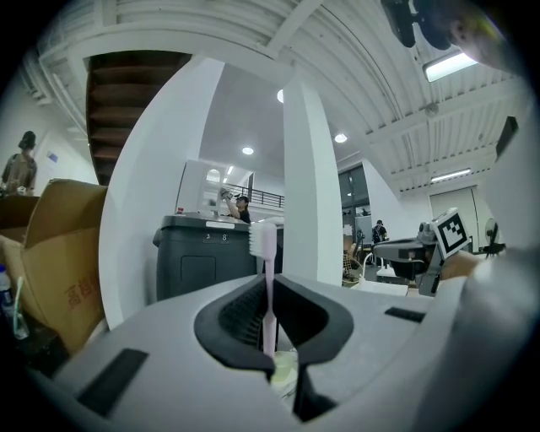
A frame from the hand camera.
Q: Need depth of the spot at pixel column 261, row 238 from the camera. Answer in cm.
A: Approx. 9.8 centimeters.
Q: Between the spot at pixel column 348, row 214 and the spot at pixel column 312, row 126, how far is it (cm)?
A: Approx. 643.9 centimeters.
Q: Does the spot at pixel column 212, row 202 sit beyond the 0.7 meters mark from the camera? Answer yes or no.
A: Yes.
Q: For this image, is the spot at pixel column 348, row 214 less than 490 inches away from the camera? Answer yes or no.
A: Yes.
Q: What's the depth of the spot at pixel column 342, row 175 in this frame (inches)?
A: Approx. 246.2 inches.
